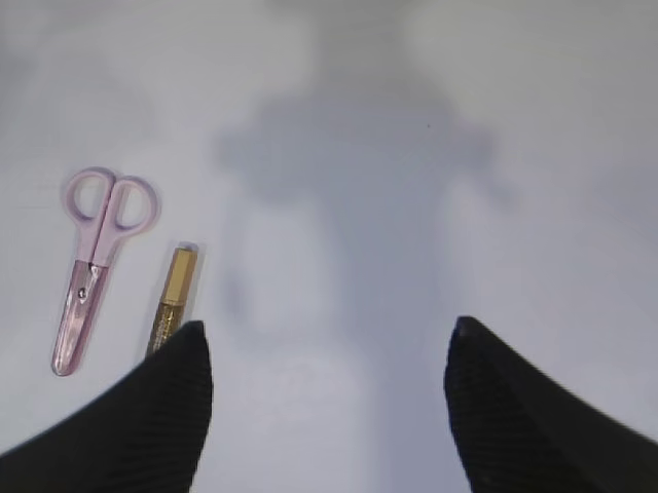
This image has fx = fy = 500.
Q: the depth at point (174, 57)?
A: 12.0 in
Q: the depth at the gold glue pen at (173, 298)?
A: 11.5 in
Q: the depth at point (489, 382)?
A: 3.7 in
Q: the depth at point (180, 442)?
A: 3.8 in
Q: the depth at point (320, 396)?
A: 12.0 in
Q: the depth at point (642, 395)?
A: 12.1 in
